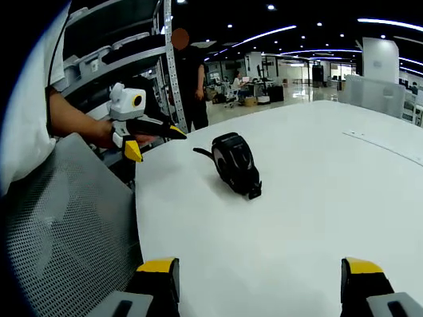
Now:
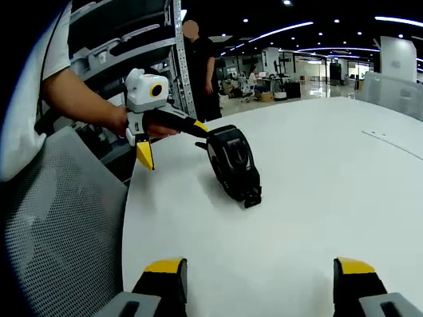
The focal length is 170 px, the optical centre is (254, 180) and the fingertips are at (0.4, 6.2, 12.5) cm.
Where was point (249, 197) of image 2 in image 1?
[251, 191]
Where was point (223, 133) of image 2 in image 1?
[228, 140]
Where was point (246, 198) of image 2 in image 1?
[249, 191]
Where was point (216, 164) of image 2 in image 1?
[222, 165]
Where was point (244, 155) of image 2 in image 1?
[247, 157]
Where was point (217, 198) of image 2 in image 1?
[221, 193]
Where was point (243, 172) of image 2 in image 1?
[245, 171]
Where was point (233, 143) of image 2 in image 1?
[238, 147]
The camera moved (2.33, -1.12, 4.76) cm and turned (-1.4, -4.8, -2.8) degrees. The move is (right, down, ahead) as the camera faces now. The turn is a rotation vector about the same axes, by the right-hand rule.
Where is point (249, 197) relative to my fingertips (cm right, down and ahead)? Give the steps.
In image 1: (251, 191)
Lens distortion: small
With the camera's turn undone = (251, 191) rotated by (1.4, 4.8, 2.8) degrees = (265, 187)
Parallax in x = 265 - 249 = 16 px
Pixels from centre = 265 - 254 = 11 px
Depth = (focal length × move right - pixels from centre × move ahead) / parallax = (170 × 2.33 - 11 × 4.76) / 16 = (396.1 - 52.36) / 16 = 343.74 / 16 = 21.5 cm
Right of the camera = (x - centre x) × depth / focal length = (249 - 254) × 21.5 / 170 = -0.6 cm
Down from the camera = (y - centre y) × depth / focal length = (197 - 180) × 21.5 / 170 = 2.1 cm
From the fingertips = (right, down, depth) - fingertips = (-0.6, 2.1, 21.5) - (0.4, 6.2, 12.5) = (-1.0, -4.1, 9.0) cm
Between the fingers? no
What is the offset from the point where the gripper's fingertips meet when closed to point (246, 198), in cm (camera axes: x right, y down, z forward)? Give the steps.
In image 1: (249, 191)
Lens distortion: small
With the camera's turn undone = (249, 191) rotated by (1.4, 4.8, 2.8) degrees = (263, 187)
Parallax in x = 263 - 246 = 17 px
Pixels from centre = 263 - 254 = 9 px
Depth = (focal length × move right - pixels from centre × move ahead) / parallax = (170 × 2.33 - 9 × 4.76) / 17 = (396.1 - 42.84) / 17 = 353.26 / 17 = 20.8 cm
Right of the camera = (x - centre x) × depth / focal length = (246 - 254) × 20.8 / 170 = -1.0 cm
Down from the camera = (y - centre y) × depth / focal length = (198 - 180) × 20.8 / 170 = 2.2 cm
From the fingertips = (right, down, depth) - fingertips = (-1.0, 2.2, 20.8) - (0.4, 6.2, 12.5) = (-1.4, -4.0, 8.3) cm
Between the fingers? no
